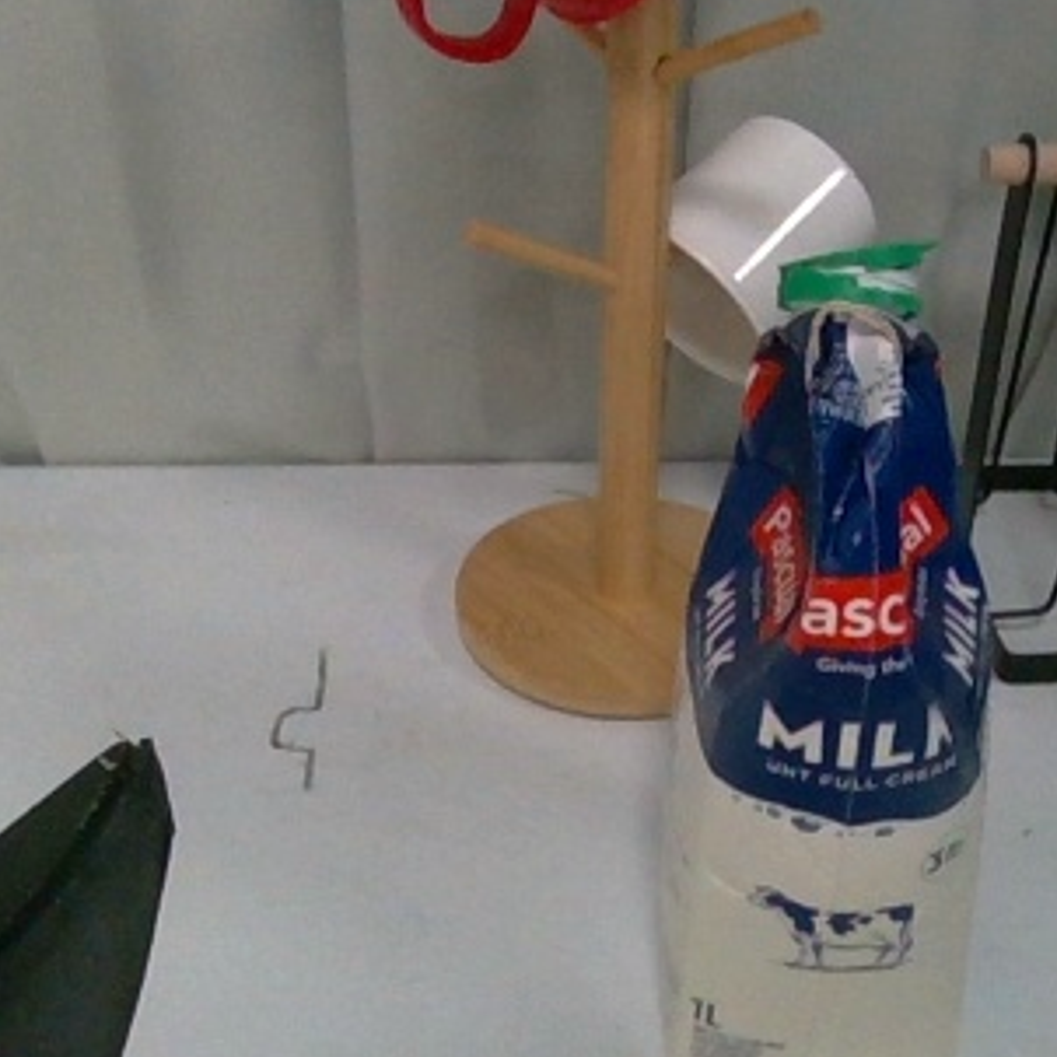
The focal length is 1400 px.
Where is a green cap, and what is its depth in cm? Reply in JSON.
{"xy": [880, 274], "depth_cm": 28.8}
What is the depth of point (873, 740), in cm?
28.0
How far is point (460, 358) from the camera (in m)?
0.577
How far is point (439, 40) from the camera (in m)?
0.388
